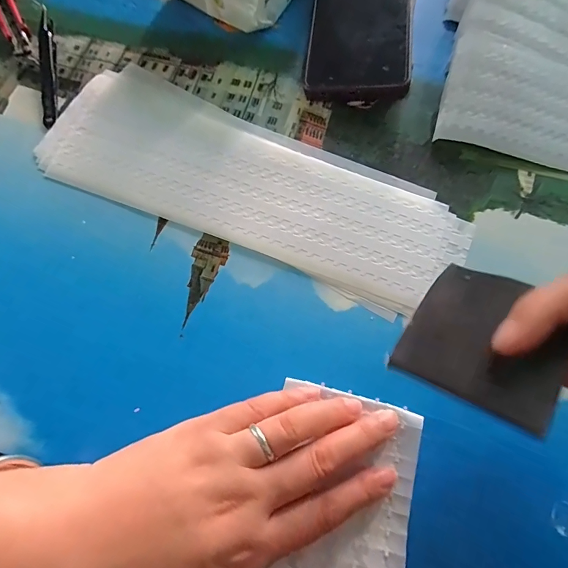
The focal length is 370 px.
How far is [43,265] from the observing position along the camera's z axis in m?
0.240

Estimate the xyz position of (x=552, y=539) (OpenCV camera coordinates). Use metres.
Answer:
(0.146, 0.139, 0.203)

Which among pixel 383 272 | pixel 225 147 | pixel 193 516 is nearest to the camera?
pixel 193 516

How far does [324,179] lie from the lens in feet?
0.868

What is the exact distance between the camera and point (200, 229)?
0.252m

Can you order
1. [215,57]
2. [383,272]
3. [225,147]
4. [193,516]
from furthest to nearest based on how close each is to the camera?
[215,57] > [225,147] > [383,272] > [193,516]

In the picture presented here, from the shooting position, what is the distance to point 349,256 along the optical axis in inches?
9.71

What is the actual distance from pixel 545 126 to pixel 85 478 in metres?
0.366

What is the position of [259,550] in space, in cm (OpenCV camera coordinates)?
(-1.1, 11.6, 16.3)

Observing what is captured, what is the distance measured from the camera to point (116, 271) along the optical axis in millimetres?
245

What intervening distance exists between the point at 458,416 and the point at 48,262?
0.888ft

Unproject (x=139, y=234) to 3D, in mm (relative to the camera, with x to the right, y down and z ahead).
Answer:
(-97, -33, 249)

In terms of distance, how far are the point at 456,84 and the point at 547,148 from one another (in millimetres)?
81

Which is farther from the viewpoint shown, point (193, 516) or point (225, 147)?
point (225, 147)

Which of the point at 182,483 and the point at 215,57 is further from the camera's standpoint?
the point at 215,57

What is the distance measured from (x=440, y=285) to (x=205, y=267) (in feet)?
0.468

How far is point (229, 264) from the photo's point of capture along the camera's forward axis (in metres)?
0.246

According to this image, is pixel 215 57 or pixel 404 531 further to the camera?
pixel 215 57

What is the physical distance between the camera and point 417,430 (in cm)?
21.1

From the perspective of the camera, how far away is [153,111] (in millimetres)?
276

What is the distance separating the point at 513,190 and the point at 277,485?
25.2 cm

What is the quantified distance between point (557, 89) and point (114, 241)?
341mm

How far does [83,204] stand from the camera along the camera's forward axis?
0.257 metres
